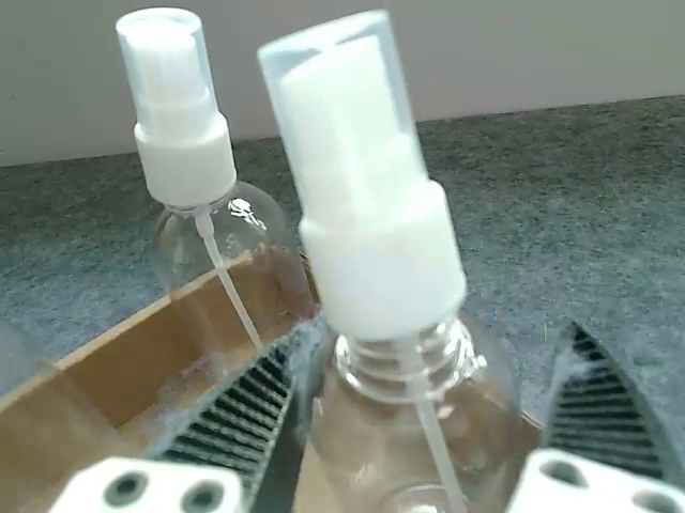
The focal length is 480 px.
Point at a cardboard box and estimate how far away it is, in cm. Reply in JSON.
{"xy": [124, 369], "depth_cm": 19.0}
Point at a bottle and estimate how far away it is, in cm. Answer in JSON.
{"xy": [414, 405], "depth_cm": 8.7}
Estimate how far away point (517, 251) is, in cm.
23.9
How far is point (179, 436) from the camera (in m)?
0.085
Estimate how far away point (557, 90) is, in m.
0.336
